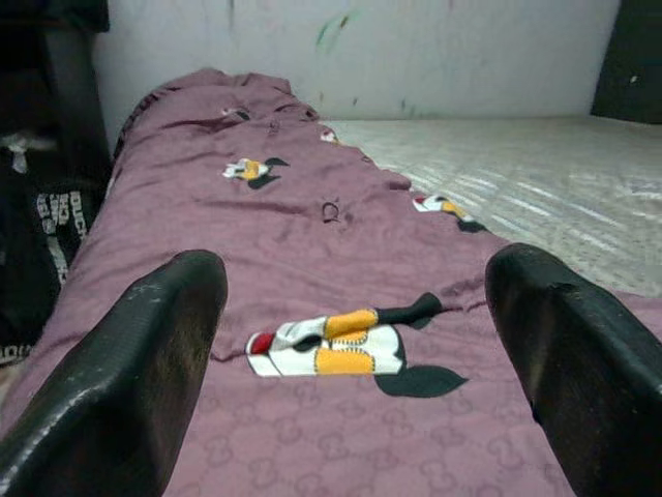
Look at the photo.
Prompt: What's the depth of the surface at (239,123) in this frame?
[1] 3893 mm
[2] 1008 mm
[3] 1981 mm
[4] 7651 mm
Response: [2] 1008 mm

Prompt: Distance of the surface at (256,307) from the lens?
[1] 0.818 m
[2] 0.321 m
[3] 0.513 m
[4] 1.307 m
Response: [2] 0.321 m

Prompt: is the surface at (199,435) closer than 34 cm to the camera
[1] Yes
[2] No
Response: [1] Yes

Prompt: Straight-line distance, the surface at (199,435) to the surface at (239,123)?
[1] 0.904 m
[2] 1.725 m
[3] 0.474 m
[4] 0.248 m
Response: [1] 0.904 m

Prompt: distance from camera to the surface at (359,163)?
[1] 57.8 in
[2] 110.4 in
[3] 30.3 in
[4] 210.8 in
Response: [3] 30.3 in

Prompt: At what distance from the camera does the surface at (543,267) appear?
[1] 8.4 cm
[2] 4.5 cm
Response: [1] 8.4 cm

